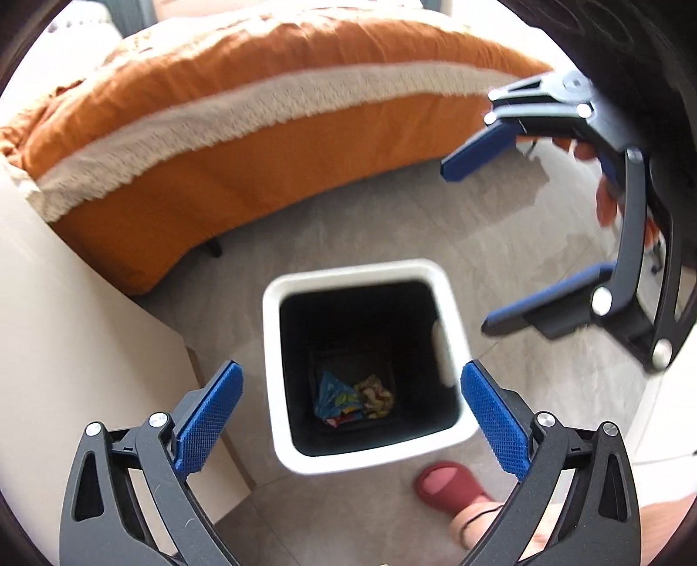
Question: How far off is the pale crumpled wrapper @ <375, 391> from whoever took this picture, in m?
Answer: Maybe 0.465 m.

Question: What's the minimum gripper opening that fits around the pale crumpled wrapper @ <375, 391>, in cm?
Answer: It measures about 5.3 cm.

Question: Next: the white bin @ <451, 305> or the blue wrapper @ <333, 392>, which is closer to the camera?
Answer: It looks like the white bin is nearer.

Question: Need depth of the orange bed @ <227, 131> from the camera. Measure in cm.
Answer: I'd estimate 32.0 cm.

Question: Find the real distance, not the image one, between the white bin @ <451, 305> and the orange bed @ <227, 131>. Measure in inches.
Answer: Best guess: 15.5 in.

